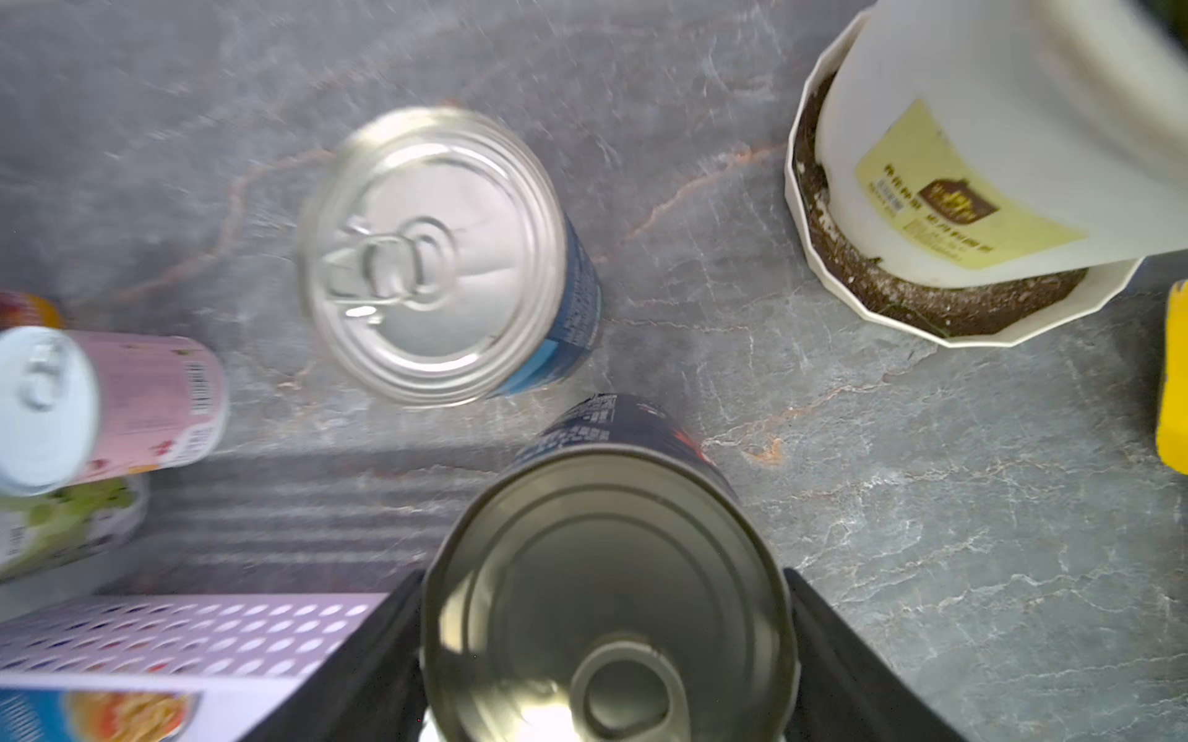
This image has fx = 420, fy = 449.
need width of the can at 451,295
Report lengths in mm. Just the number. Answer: 84
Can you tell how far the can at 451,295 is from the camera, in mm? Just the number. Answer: 125
